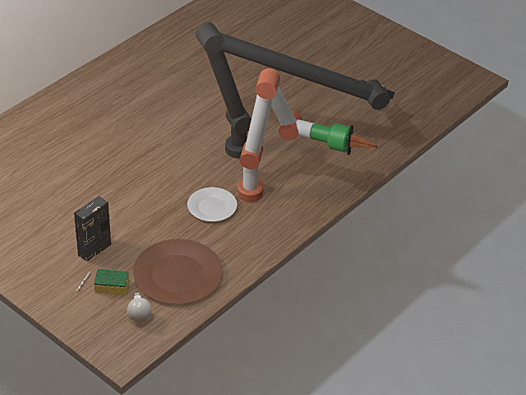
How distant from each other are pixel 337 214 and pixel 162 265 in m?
0.553

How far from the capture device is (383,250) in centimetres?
462.1

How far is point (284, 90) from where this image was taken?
4255 mm

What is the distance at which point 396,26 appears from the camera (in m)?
4.534

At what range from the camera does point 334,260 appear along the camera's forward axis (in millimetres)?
4578

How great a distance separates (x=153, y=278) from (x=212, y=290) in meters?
0.174

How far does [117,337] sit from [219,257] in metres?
0.406

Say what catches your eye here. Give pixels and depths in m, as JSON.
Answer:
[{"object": "ball", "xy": [139, 309], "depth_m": 3.455}, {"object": "sponge", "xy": [111, 281], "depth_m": 3.553}]

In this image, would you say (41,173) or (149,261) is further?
(41,173)

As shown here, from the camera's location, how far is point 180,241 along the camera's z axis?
12.167 ft

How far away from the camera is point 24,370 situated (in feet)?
13.692

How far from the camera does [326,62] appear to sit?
172.14 inches

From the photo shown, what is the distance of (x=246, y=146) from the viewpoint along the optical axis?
12.292ft

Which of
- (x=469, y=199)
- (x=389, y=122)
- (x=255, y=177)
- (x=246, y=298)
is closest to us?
(x=255, y=177)

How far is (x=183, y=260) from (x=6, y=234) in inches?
20.60

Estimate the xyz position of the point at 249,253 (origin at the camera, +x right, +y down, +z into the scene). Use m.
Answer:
(-0.039, 0.159, 3.704)

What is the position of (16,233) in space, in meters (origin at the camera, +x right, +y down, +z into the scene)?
(-0.712, 0.103, 3.733)

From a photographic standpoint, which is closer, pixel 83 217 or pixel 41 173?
pixel 83 217
